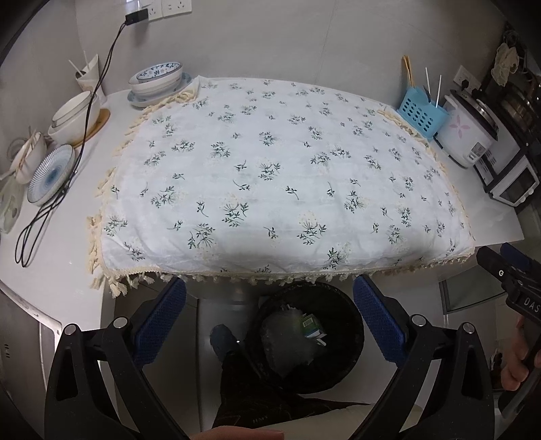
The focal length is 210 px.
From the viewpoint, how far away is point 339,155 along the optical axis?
1.297 feet

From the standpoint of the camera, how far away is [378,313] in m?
0.08

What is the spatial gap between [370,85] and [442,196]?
43.2 cm

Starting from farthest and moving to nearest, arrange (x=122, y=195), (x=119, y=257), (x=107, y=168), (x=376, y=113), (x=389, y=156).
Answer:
(x=376, y=113) > (x=389, y=156) > (x=107, y=168) > (x=122, y=195) > (x=119, y=257)

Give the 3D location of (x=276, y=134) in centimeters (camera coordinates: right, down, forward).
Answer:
(1.7, -18.3, 40.4)

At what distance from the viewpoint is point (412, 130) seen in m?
0.49

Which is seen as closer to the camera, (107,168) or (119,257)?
(119,257)

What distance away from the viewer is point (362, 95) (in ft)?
1.87

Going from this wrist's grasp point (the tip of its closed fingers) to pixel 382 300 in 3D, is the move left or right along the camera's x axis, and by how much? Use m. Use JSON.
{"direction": "right", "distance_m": 0.053}

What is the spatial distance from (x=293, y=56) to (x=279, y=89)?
4.96 inches

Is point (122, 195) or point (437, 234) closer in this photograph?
point (122, 195)

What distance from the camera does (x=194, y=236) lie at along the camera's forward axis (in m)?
0.28

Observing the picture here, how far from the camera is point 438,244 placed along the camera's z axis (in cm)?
32.4

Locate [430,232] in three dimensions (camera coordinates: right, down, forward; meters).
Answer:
(0.330, 0.019, 0.330)

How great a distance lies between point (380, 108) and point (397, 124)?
0.08 metres

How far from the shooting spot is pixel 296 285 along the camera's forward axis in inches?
19.03

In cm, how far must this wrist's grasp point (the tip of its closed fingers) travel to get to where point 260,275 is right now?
18.2

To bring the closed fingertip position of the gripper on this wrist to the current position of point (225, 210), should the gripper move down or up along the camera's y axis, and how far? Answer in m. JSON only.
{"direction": "up", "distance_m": 0.054}

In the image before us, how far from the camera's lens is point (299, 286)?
19.07 inches

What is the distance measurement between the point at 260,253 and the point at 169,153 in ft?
0.85

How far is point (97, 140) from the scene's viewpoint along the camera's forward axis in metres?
0.37

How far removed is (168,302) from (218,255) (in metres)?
0.19

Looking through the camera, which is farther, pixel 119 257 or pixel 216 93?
pixel 216 93

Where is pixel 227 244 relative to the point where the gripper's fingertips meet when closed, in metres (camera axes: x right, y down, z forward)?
(-0.057, -0.005, 0.153)

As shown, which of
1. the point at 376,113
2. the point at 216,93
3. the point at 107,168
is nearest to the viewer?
the point at 107,168

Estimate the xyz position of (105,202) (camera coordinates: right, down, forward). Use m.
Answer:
(-0.285, -0.035, 0.282)

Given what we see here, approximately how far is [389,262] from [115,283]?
0.46 metres
